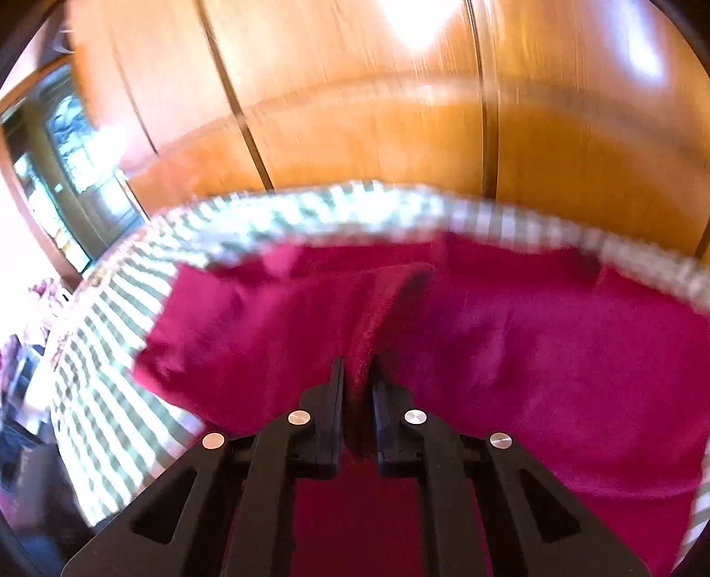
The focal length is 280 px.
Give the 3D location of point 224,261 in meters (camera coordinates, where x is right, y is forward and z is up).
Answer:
(-0.155, 0.308, 0.033)

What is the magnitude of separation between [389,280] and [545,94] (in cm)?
26.6

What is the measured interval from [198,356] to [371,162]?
32.6 centimetres

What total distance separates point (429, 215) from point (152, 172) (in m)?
0.784

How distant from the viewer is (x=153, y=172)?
0.604 meters

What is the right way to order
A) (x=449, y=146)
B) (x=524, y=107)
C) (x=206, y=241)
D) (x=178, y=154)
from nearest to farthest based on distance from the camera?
(x=524, y=107)
(x=449, y=146)
(x=206, y=241)
(x=178, y=154)

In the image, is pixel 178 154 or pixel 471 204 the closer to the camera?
pixel 471 204

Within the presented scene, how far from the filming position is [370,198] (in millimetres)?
346

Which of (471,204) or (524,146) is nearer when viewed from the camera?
(524,146)

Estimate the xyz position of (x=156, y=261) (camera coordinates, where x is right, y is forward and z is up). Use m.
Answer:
(-0.339, 0.390, 0.050)

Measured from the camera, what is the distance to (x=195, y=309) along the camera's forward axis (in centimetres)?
24.5

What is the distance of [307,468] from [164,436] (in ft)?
0.697

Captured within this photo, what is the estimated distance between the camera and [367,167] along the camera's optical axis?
1.238 feet

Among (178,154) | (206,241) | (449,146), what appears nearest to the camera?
(449,146)

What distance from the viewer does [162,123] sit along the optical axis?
0.447 meters

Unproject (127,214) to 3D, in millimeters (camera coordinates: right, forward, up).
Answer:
(-2021, 1817, 681)

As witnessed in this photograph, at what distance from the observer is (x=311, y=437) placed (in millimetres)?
74

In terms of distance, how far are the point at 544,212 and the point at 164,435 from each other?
0.479m

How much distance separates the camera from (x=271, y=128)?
15.25 inches

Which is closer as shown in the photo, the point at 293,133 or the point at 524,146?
the point at 524,146

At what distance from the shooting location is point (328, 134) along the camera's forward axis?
1.183 ft

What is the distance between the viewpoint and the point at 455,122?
0.882 feet

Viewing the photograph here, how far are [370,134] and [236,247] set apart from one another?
9.01 inches
